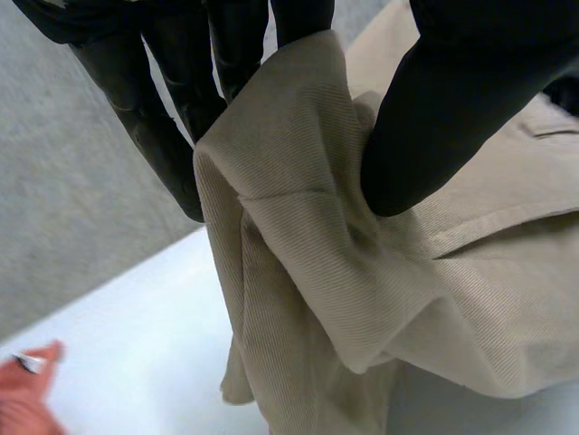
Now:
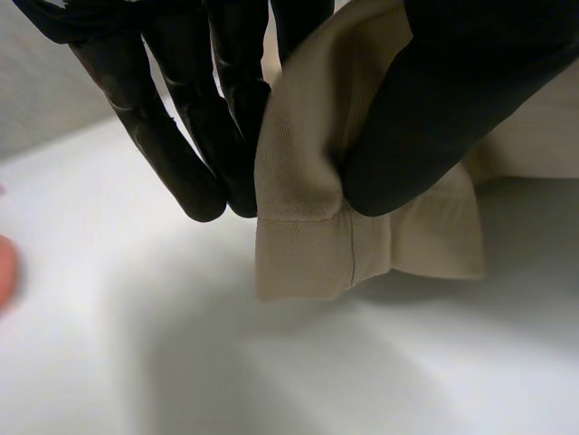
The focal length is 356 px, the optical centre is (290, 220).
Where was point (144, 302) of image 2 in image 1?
out of view
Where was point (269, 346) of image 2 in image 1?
out of view
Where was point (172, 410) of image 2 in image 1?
out of view
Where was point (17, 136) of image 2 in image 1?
[76, 283]
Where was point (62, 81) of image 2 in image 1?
[115, 228]
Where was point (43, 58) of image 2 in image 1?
[100, 213]
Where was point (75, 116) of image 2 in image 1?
[125, 256]
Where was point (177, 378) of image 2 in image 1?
out of view
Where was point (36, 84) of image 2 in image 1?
[93, 236]
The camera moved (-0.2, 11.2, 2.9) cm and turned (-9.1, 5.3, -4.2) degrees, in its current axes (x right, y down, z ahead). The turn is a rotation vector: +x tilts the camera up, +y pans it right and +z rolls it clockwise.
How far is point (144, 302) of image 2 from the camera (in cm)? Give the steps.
In image 1: out of view, so can't triangulate
Estimated depth ≈ 19.9 cm
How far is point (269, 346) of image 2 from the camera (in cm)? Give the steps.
In image 1: out of view, so can't triangulate
Estimated depth ≈ 16.2 cm
